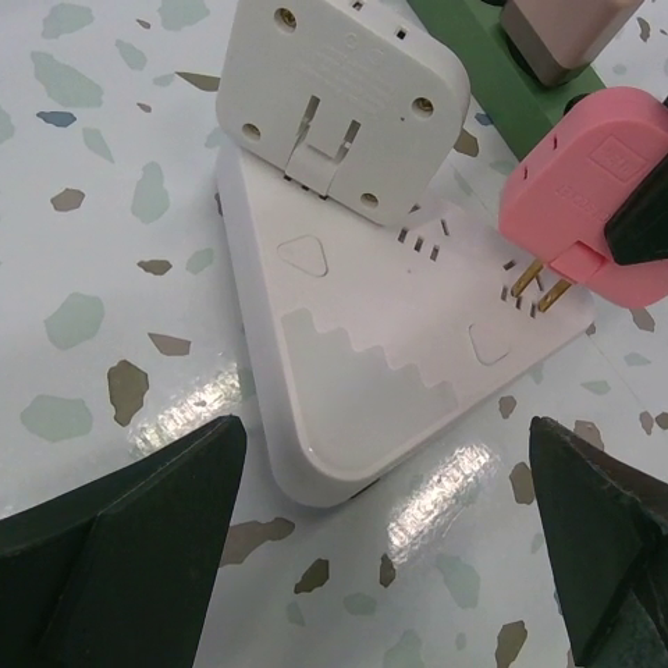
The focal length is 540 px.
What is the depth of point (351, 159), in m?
0.158
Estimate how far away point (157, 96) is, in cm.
20.3
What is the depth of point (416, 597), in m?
0.186
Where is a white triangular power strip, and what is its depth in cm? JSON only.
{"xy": [365, 348], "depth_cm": 15.8}
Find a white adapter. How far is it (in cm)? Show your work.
Location: (337, 98)
Edges: (229, 36), (451, 147)
Size in the image = √((451 − 229)² + (147 − 36)²) = 248 px
Real size ≈ 6.4 cm
Distance from the camera = focal length × real size ÷ size in the image = 540 × 6.4 ÷ 248 = 13.9 cm
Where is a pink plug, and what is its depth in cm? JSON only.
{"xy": [601, 188], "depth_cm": 15.0}
